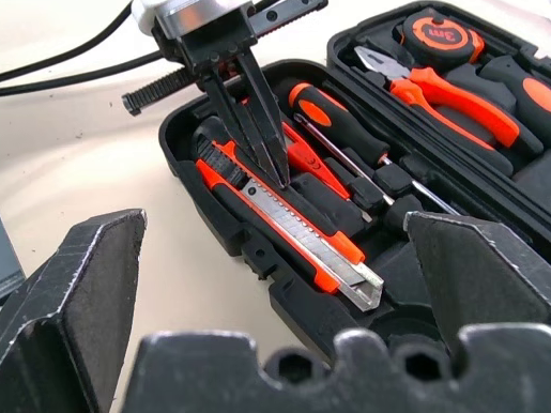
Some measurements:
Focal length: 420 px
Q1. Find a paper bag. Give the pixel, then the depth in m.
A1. I can't answer that: there isn't a paper bag in the photo.

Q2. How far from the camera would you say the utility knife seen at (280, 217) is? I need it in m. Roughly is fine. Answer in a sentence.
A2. The z-distance from the camera to the utility knife seen at (280, 217) is 0.25 meters.

